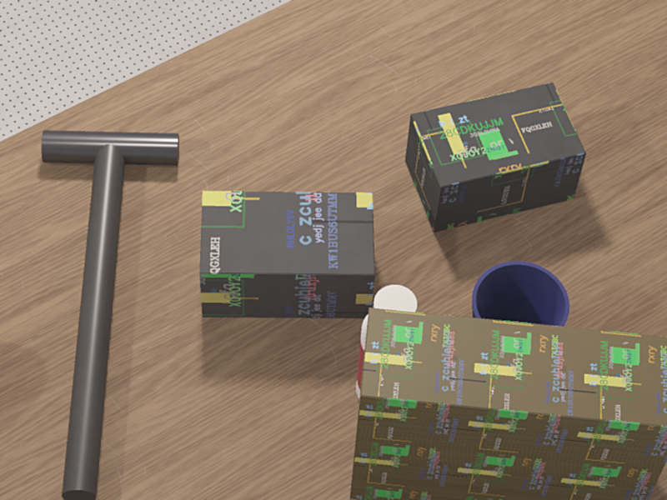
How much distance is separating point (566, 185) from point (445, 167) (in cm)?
11.1

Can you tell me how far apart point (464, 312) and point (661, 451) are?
0.808ft

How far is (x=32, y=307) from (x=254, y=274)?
0.185 m

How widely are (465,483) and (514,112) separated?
319 mm

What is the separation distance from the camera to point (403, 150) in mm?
1394

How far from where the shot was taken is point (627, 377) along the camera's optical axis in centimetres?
109.9

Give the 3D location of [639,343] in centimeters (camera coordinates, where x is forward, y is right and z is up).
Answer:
(111.3, 20.4, -6.3)

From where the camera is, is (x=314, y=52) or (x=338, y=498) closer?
(x=338, y=498)

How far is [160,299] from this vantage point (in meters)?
1.309

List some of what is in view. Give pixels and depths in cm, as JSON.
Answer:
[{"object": "hammer", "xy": [98, 281], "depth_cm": 128.6}]

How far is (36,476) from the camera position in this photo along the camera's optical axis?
122.5 centimetres

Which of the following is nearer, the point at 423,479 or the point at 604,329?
the point at 423,479

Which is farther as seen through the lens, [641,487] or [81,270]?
[81,270]

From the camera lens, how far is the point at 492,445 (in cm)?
112.8

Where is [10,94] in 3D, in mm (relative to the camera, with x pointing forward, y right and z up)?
(2421, -469, 226)

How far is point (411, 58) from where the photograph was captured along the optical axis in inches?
56.95

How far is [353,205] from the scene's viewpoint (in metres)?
1.282

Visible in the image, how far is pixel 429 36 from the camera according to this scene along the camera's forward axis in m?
1.461
